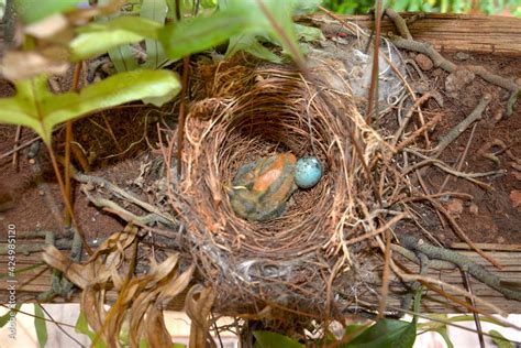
Operator: Find the distance between the blue speckled egg near (308,172) and the green leaf near (111,35). Use centimetres.
Robot: 21
Operator: Find the distance between the spot at pixel (366,214) and the spot at pixel (275,71). Use centimetres.
Robot: 11
Operator: Find the distance between the bird nest near (308,218) and the spot at pixel (131,57). Use centimetres.
Robot: 16
Operator: How far back from the lens is the green leaf near (111,35) in centimetres?
Robot: 43
Operator: How far away does the bird nest near (308,218) sit from the point where this was shot in centimetres?
Robot: 57
Operator: Could you estimate how far the spot at pixel (159,290) is from the camera in centimetres?
Robot: 53
Operator: Estimate how far from the lens the blue speckled egg near (308,172) is. Use centimetres.
Robot: 60
Operator: What depth does the camera see the spot at pixel (366,214) at in centimetres?
Robot: 52
